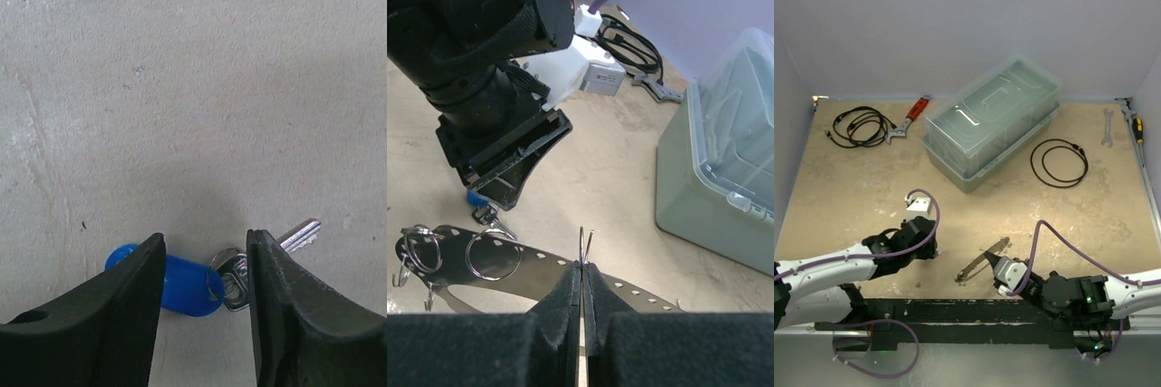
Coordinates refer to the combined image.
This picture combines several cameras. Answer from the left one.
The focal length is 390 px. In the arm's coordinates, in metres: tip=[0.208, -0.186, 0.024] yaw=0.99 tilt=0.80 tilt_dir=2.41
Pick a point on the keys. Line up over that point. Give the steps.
Keys: at (227, 270)
Where the gripper would land: (207, 228)
Offset right in the image ≈ 0.008 m
Offset up in the image ≈ -0.018 m
Image right, in the arm's axes = (cos(yaw), sin(yaw)) = (cos(0.99), sin(0.99)) = (0.549, 0.836)
Image up, in the arm's axes = (-sin(yaw), cos(yaw)) = (-0.836, 0.549)
Move = offset right × image right + offset up × image up = 0.008 × (0.549, 0.836) + (-0.018) × (-0.836, 0.549) = (0.019, -0.003) m
New position = tip + move = (0.208, -0.186) + (0.019, -0.003) = (0.227, -0.189) m
Distance to move = √(0.019² + (-0.003)²) = 0.019 m
Lined up to begin with (within 0.02 m)? 0.019 < 0.02, so yes
